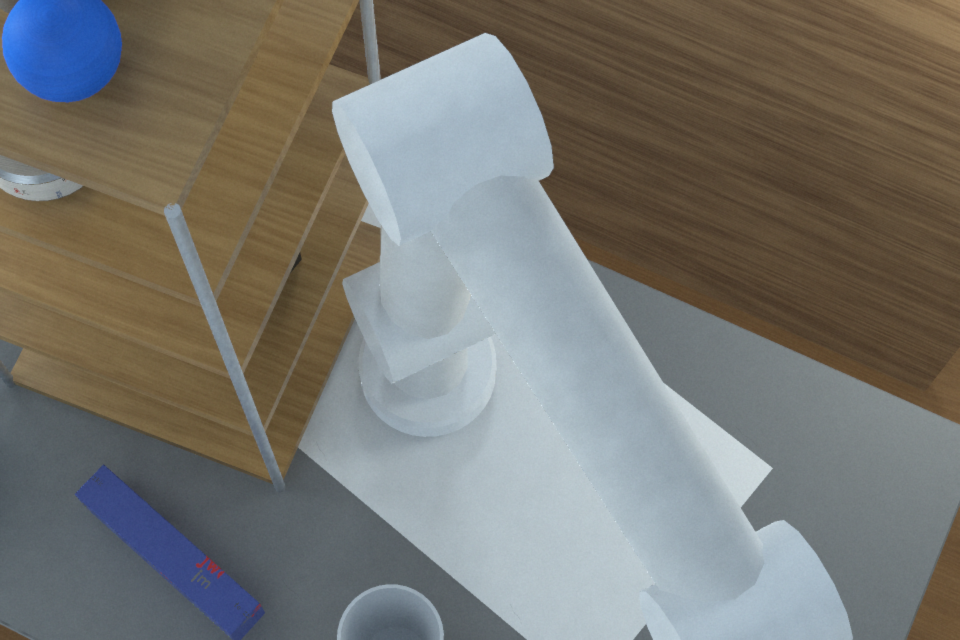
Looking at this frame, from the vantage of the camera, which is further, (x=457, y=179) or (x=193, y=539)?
(x=193, y=539)

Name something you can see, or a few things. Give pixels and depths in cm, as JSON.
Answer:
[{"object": "ball", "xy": [62, 47], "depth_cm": 97.9}]

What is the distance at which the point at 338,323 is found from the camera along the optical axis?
1628 mm

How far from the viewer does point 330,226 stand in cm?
149.8

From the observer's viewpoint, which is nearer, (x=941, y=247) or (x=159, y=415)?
(x=159, y=415)

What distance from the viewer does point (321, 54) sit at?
121.6 cm

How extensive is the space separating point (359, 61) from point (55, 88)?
52.17 inches

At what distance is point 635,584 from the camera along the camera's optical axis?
155.9cm

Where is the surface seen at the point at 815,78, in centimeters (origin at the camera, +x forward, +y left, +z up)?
(183.2, -34.8, 25.1)

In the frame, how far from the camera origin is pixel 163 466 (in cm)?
159.4

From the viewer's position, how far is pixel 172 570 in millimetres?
1515

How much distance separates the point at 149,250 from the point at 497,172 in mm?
261

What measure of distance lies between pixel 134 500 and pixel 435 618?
29.3cm

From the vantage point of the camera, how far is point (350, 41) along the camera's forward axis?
2.26m

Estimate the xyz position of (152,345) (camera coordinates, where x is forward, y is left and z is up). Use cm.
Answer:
(130.4, 24.2, -1.9)

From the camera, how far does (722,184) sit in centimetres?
213.9

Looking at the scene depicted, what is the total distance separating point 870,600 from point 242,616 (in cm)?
54.9

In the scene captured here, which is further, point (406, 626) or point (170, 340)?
point (406, 626)
